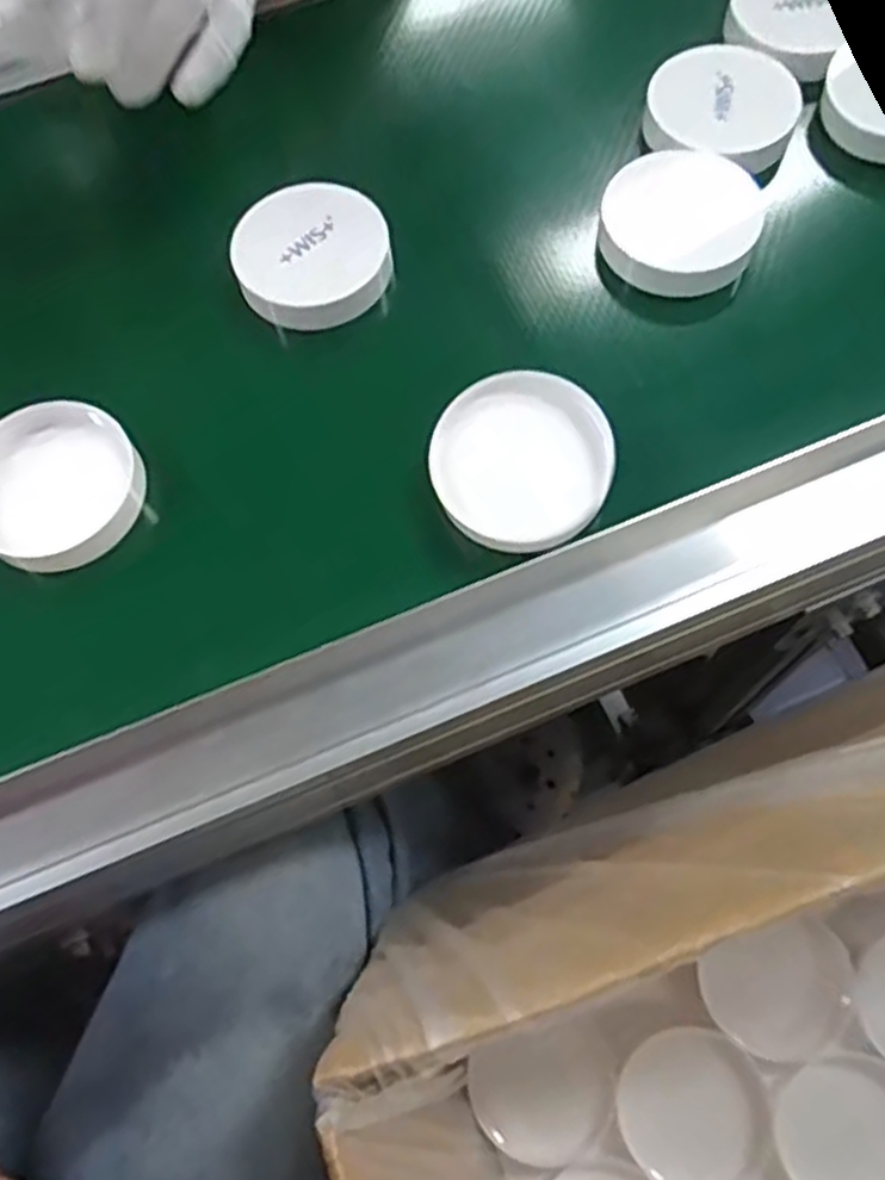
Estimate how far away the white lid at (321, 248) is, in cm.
43.3
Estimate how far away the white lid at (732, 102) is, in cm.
45.5
